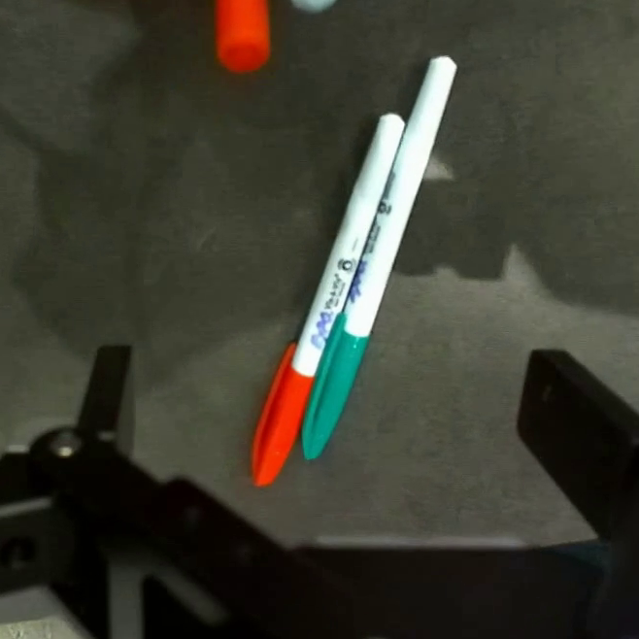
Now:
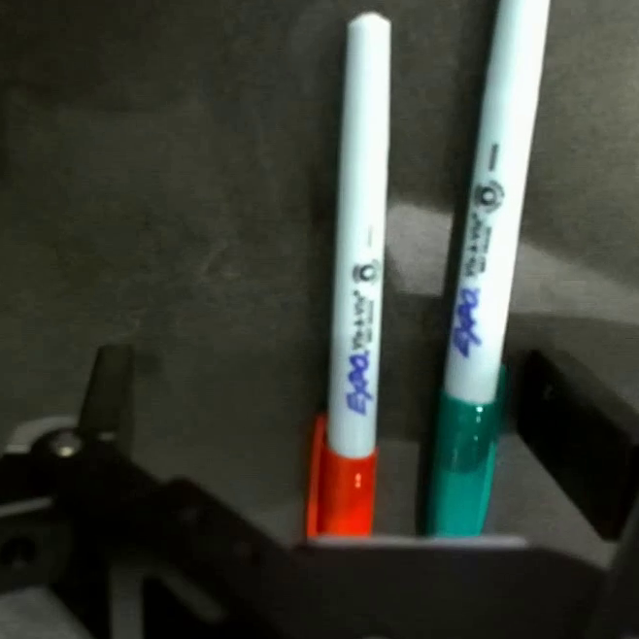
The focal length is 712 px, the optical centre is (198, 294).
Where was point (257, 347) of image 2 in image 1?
[231, 297]
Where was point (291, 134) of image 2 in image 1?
[258, 167]
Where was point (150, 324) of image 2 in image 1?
[165, 276]
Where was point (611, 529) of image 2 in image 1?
on the gripper
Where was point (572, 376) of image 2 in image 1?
on the gripper
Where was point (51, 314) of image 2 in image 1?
[105, 264]
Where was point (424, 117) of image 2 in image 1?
[339, 164]
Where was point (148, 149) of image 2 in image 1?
[171, 168]
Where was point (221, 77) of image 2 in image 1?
[218, 129]
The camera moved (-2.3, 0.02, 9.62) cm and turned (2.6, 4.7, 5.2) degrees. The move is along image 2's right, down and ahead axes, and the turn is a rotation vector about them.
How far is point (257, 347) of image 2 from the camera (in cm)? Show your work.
In image 1: (231, 297)
Lens distortion: small
With the camera's turn undone = (231, 297) rotated by (-2.6, -4.7, -5.2) degrees = (174, 329)
Shift in x = 174 - 257 = -83 px
Pixels from centre = 174 - 198 = -24 px
Depth = (focal length · move right - pixels from centre · move ahead) / shift = (712 · (-2.3) - (-24) · 9.62) / (-83) = (-1637.6 - (-230.88)) / (-83) = -1406.72 / (-83) = 16.9 cm
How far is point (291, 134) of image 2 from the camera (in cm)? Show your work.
In image 1: (258, 167)
Lens distortion: small
With the camera's turn undone = (258, 167) rotated by (-2.6, -4.7, -5.2) degrees = (189, 198)
Shift in x = 189 - 291 = -102 px
Pixels from centre = 189 - 198 = -9 px
Depth = (focal length · move right - pixels from centre · move ahead) / shift = (712 · (-2.3) - (-9) · 9.62) / (-102) = (-1637.6 - (-86.58)) / (-102) = -1551.02 / (-102) = 15.2 cm
